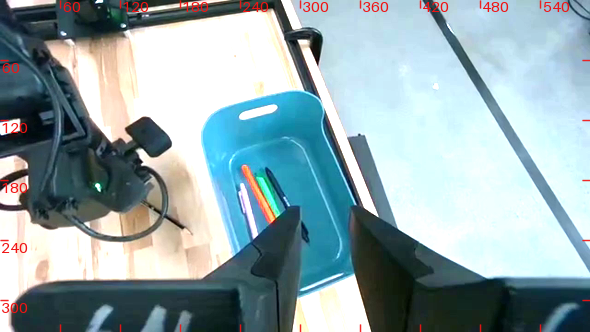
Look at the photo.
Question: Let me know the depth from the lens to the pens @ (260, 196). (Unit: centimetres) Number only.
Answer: 50.6

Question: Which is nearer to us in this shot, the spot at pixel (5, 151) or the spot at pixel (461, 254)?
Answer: spot at pixel (5, 151)

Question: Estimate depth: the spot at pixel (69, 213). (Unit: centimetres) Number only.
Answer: 30.3

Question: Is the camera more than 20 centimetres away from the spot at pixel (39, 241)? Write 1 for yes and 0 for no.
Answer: 1

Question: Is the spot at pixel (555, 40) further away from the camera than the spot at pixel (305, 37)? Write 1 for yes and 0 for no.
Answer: 1

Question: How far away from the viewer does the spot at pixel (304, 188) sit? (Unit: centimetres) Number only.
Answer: 52.0

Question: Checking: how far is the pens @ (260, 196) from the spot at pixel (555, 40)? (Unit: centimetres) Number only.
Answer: 268.7

